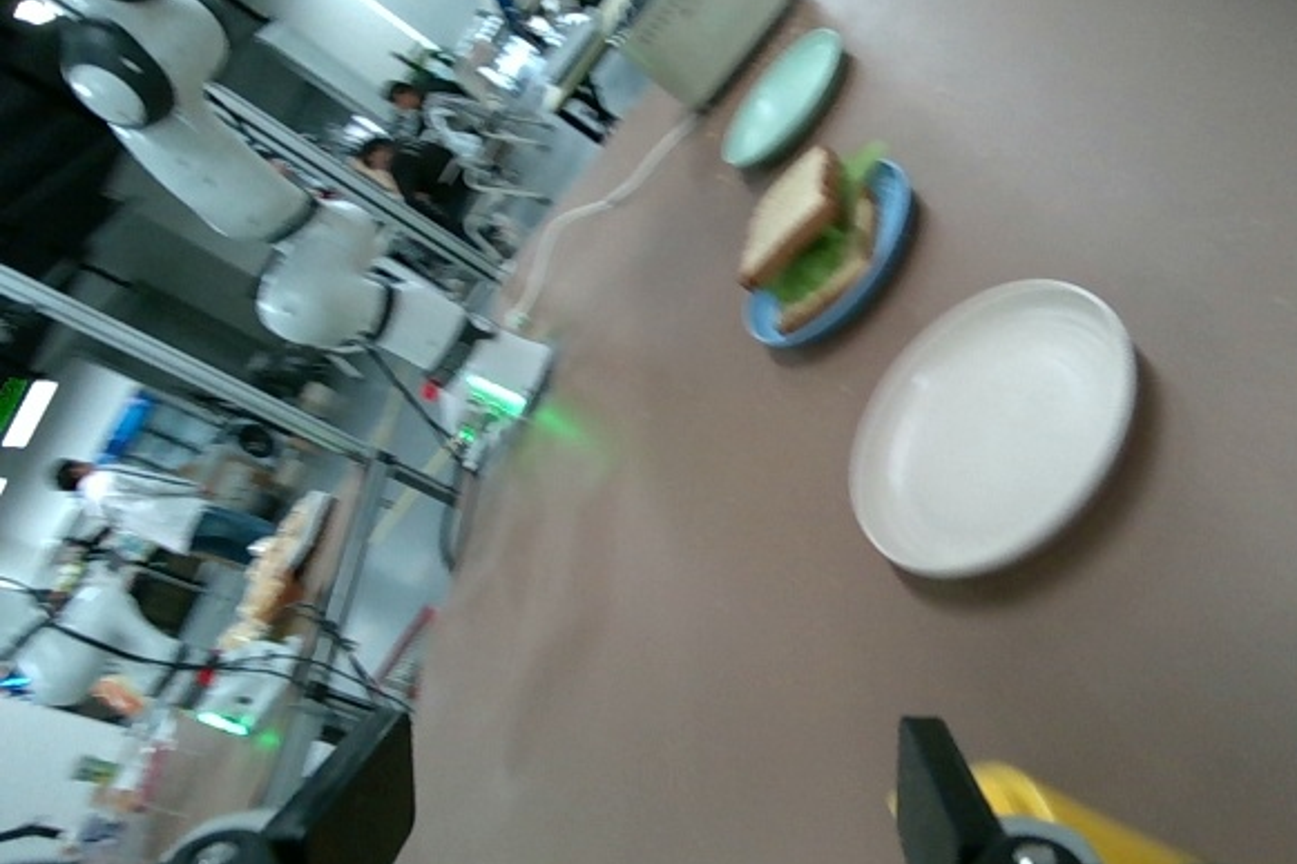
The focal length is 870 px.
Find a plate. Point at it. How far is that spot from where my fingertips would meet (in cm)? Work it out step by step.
Where the fingertips would meet: pixel (662, 738), depth ≈ 16.4 cm
Plate: pixel (994, 425), depth ≈ 54.2 cm
Ahead = object depth - fingertip depth = 54.2 - 16.4 = 37.8 cm
Right of the fingertips ≈ 18.3 cm
Down from the fingertips ≈ -5.9 cm
Straight-line distance = sqrt(ahead^2 + right^2 + down^2) = sqrt(37.8^2 + 18.3^2 + (-5.9)^2) = 42.4 cm
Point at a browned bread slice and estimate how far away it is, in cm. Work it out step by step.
Pixel: (795, 208)
Edges: (741, 257), (840, 169)
Size in pixels = sqrt((840 - 741)^2 + (257 - 169)^2) = 132 px
Real size ≈ 12.3 cm
Distance = focal length * real size / size in pixels = 870 * 12.3 / 132 = 81.1 cm
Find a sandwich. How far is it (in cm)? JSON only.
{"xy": [806, 253], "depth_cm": 79.8}
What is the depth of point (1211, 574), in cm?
39.6
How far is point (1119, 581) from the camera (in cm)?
43.0
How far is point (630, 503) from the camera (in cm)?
89.5
